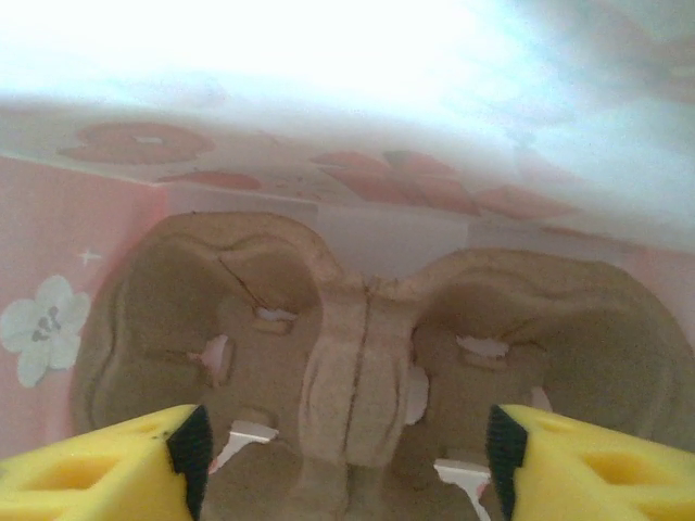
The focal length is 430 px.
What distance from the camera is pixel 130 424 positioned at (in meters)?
0.08

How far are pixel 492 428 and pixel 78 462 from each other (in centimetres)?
8.1

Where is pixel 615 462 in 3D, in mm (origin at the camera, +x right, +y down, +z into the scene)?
(45, 33, 71)

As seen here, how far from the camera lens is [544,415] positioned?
0.08 m

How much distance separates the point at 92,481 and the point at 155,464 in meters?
0.01

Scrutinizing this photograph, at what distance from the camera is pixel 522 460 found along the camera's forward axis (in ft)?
0.26

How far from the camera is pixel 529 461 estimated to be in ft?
0.25

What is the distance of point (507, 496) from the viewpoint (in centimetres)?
8.7

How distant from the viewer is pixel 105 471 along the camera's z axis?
0.07 metres

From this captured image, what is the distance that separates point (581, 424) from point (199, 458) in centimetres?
7.7

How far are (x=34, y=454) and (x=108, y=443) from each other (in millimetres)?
11

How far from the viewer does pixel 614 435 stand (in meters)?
0.07

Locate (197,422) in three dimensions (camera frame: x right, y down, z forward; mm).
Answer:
(-32, 33, 90)

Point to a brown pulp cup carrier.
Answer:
(358, 369)

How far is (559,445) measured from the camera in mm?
71
